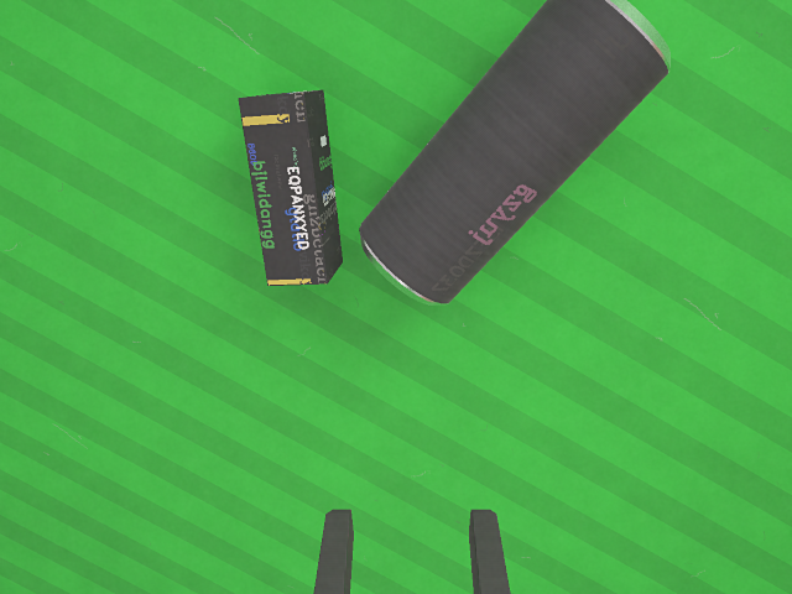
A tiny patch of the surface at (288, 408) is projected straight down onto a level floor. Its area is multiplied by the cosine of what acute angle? Approx. 0 deg.
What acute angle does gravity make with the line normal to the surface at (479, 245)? Approx. 36 deg.
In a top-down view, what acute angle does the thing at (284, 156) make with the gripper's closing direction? Approx. 86 deg.
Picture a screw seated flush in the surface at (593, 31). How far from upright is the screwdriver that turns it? Approx. 17 deg.
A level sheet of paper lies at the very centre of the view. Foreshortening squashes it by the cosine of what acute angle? Approx. 22 deg.
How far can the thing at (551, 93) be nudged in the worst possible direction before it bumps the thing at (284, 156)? Approx. 1.6 cm.
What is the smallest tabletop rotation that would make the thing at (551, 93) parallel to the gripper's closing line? Approx. 50 deg.
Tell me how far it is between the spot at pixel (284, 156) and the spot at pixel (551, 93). Approx. 11.0 cm.
